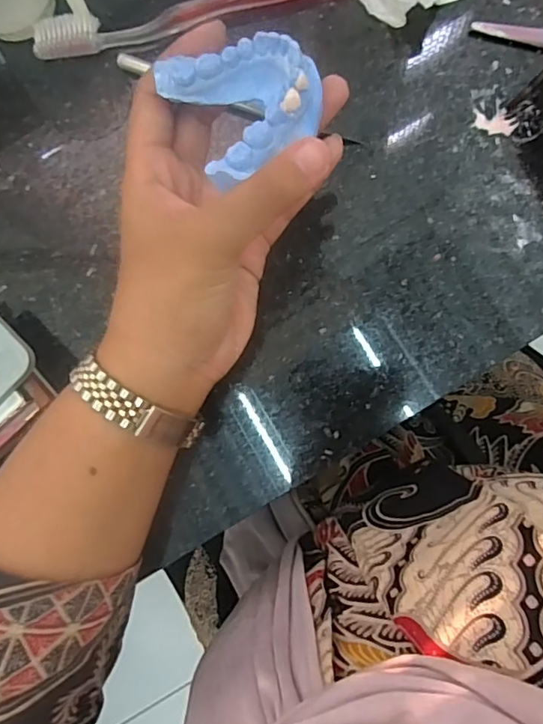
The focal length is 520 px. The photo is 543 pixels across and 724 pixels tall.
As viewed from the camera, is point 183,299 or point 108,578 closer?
point 183,299

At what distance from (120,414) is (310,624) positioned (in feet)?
0.41

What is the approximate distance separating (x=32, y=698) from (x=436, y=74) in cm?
33.2

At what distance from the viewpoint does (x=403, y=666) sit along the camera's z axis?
179 mm

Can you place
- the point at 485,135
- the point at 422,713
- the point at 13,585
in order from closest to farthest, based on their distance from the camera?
the point at 422,713, the point at 13,585, the point at 485,135

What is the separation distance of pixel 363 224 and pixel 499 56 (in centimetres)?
11.7

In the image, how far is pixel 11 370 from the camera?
0.24m

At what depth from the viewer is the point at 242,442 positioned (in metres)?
0.26

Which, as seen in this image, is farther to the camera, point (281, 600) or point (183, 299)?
point (281, 600)

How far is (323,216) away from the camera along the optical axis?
0.860ft

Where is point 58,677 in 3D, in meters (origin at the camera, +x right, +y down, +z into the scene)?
(-0.081, 0.120, 0.210)

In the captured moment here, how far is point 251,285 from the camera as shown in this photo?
0.23m

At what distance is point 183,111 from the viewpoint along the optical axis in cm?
22.1

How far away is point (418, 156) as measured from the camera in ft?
0.85

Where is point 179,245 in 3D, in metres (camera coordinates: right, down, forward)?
(-0.034, -0.043, 0.189)

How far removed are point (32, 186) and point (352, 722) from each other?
11.05 inches

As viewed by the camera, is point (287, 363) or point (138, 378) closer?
point (138, 378)

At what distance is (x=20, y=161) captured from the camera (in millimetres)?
278

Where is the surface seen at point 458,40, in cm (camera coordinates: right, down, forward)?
(10.0, -17.2, 26.0)

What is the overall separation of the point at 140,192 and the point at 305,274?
0.09m

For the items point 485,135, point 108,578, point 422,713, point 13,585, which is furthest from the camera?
point 485,135

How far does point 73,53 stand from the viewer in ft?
0.91

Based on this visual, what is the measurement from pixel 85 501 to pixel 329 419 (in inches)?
4.56
